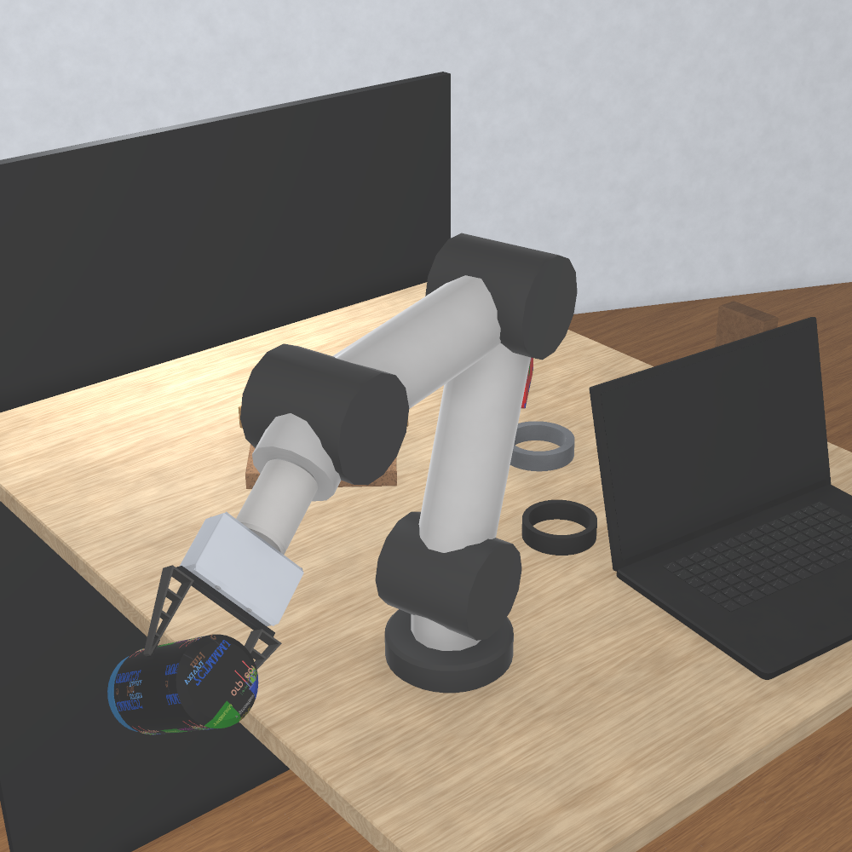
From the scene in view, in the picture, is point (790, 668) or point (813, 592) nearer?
point (790, 668)

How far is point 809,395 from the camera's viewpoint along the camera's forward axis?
175.7 cm

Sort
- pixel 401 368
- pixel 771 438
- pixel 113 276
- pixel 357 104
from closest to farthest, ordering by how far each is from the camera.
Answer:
pixel 401 368, pixel 771 438, pixel 113 276, pixel 357 104

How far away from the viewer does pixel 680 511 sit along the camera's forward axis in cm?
166.5

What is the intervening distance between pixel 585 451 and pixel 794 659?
515mm

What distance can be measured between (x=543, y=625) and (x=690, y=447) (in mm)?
291

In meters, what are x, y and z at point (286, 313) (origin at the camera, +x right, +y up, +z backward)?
(-0.229, 0.185, -2.295)

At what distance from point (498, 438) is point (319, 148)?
978 millimetres

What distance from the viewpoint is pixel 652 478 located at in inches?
64.35

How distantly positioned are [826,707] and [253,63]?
307.1 cm

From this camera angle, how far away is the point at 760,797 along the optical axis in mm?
2616

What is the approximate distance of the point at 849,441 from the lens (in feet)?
12.684

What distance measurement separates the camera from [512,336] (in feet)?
4.403

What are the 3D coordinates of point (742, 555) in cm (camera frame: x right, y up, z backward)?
(37.3, -15.2, -165.0)

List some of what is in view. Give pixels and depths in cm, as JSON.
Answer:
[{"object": "jar", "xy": [184, 686], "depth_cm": 105.9}]

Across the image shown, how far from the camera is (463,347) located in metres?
1.318

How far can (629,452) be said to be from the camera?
1611 millimetres

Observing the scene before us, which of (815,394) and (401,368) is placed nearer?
(401,368)
